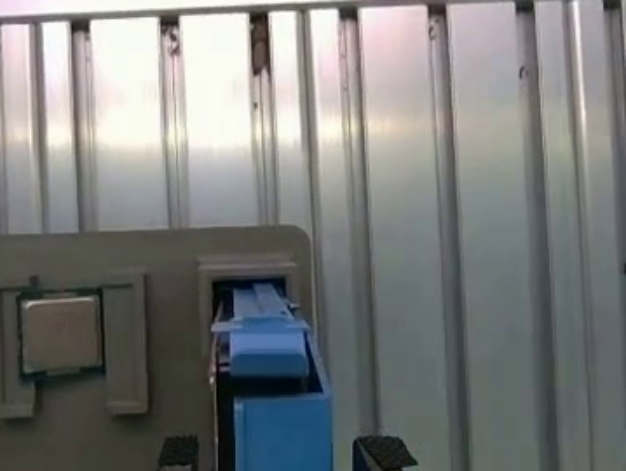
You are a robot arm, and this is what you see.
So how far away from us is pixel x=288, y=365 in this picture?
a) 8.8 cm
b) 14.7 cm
b) 14.7 cm
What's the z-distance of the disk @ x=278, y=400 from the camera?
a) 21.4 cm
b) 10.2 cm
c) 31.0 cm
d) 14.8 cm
d) 14.8 cm
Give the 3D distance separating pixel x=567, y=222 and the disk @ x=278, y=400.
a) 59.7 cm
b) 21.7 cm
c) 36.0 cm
b) 21.7 cm
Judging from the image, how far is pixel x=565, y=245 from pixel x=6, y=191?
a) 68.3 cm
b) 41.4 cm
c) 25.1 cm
c) 25.1 cm
